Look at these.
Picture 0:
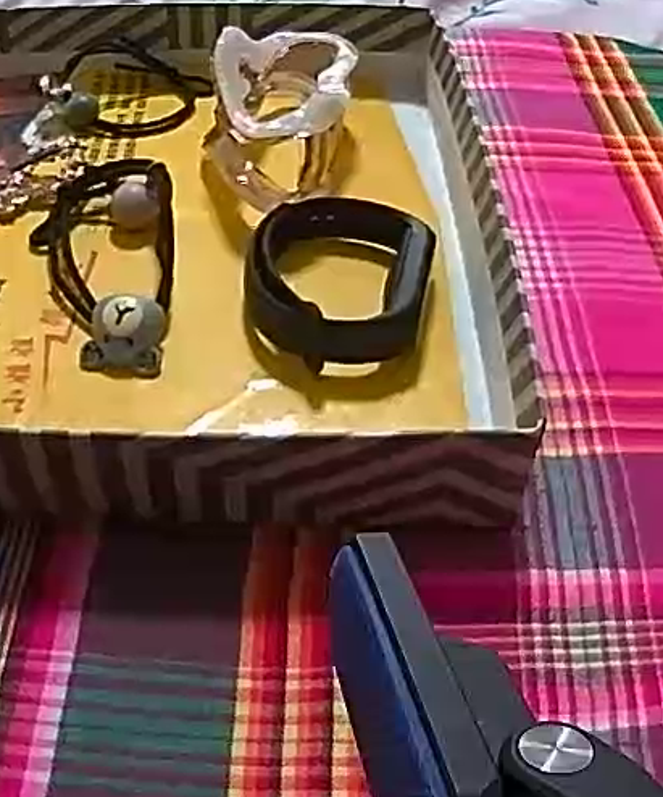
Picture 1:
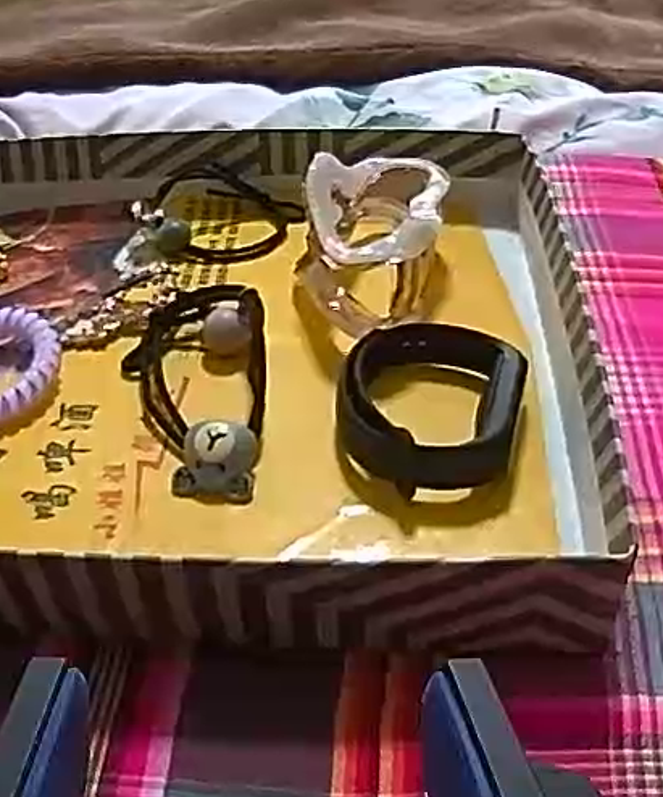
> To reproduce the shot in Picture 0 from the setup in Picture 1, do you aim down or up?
Down
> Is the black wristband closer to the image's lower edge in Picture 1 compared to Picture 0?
Yes
